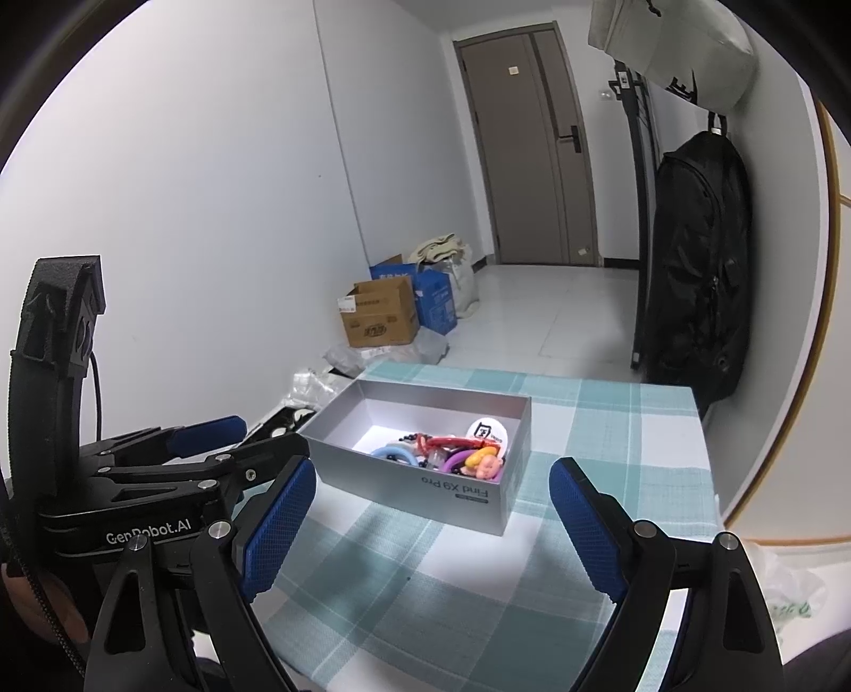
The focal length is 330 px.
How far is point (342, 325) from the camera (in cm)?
133.0
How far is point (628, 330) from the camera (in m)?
1.285
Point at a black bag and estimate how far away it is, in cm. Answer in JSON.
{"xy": [698, 304], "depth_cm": 34.1}
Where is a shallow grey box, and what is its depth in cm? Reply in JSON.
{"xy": [370, 414], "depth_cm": 35.5}
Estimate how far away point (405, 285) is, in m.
1.198
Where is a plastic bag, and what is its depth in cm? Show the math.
Pixel: (430, 347)
Edges: (328, 362), (447, 343)
Span in pixels = sqrt((447 - 328)^2 + (362 - 343)^2) = 121 px
Real span: about 48.7 cm
Depth = focal length * real span / span in pixels = 330 * 48.7 / 121 = 132.8 cm
